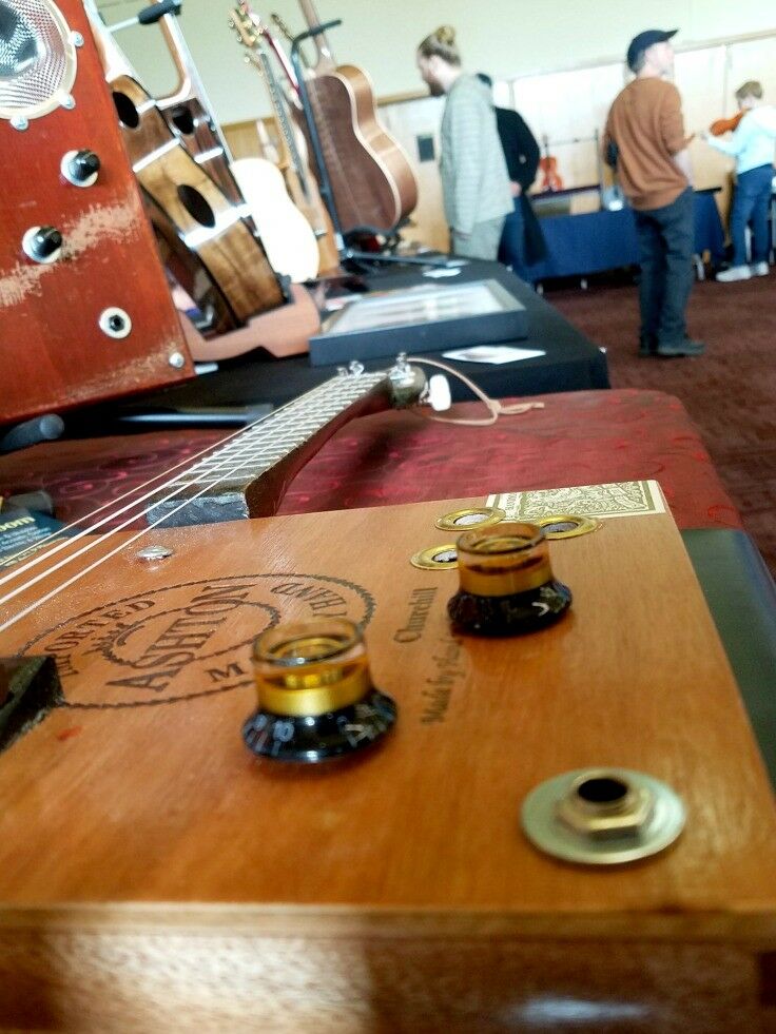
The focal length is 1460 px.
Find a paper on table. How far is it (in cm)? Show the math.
Position in the image: (492, 353)
Endpoints: (443, 354), (545, 352)
Span in the image = √((545 - 443)² + (354 - 352)²) = 102 px
Real span ≈ 24.6 cm
Distance from the camera = focal length × real span / span in the image = 1460 × 24.6 / 102 = 352.1 cm
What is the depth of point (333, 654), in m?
2.11
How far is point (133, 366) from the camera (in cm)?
318.2
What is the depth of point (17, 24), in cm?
301.0
